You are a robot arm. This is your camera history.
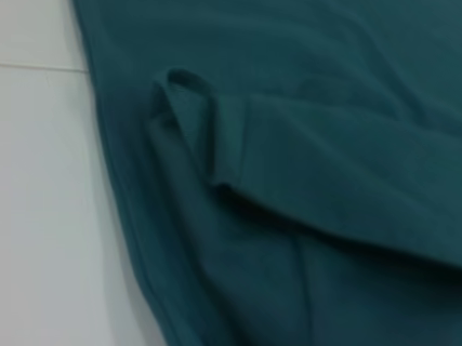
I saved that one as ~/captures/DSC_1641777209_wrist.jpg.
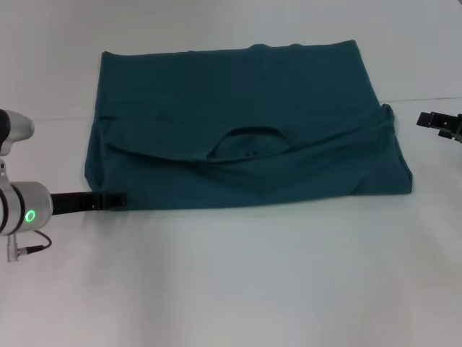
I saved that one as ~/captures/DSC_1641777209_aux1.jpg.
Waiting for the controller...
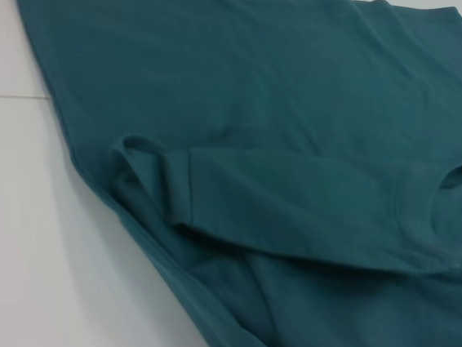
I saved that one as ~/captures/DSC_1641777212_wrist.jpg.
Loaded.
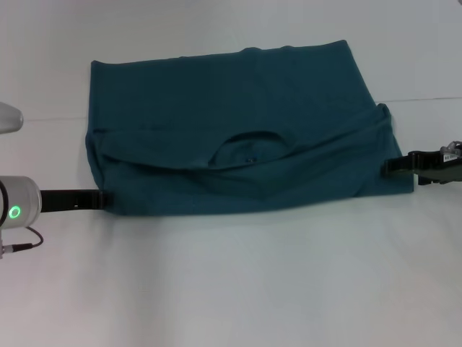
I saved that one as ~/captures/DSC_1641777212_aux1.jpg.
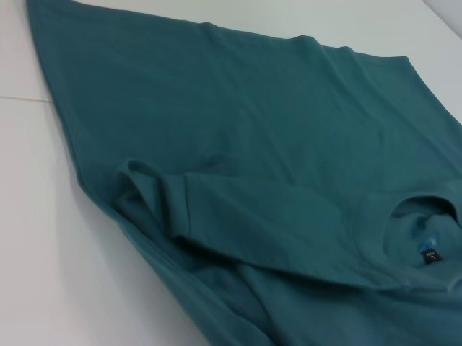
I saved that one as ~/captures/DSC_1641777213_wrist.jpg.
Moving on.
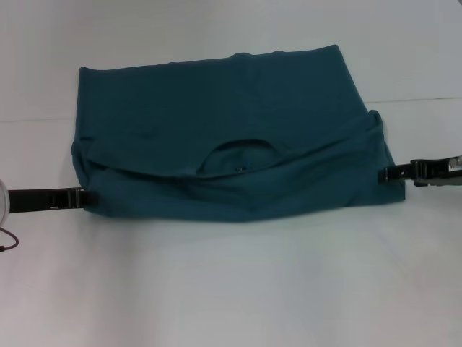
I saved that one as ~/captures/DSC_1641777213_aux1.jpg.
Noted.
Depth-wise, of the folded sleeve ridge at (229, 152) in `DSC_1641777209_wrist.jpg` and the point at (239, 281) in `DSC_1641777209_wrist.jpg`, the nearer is the point at (239, 281) in `DSC_1641777209_wrist.jpg`.
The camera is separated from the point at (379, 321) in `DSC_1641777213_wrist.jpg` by 310 millimetres.
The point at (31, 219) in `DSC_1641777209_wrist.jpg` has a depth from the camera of 241 millimetres.
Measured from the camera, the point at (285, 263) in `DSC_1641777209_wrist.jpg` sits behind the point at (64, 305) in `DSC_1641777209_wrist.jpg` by 35 millimetres.
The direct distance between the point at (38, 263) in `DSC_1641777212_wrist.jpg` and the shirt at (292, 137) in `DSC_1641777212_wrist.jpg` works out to 199 millimetres.
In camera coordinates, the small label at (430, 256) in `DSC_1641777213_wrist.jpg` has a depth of 384 millimetres.
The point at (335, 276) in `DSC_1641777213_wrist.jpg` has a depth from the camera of 314 millimetres.
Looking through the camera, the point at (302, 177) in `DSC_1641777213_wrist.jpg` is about 384 millimetres away.
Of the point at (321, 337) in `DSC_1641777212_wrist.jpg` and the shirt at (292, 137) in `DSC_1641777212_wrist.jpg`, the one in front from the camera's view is the point at (321, 337) in `DSC_1641777212_wrist.jpg`.
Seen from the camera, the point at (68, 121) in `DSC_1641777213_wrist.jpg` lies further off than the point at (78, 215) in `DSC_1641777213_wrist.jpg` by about 46 millimetres.
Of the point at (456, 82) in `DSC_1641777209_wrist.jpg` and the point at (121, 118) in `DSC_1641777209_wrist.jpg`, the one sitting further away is the point at (456, 82) in `DSC_1641777209_wrist.jpg`.
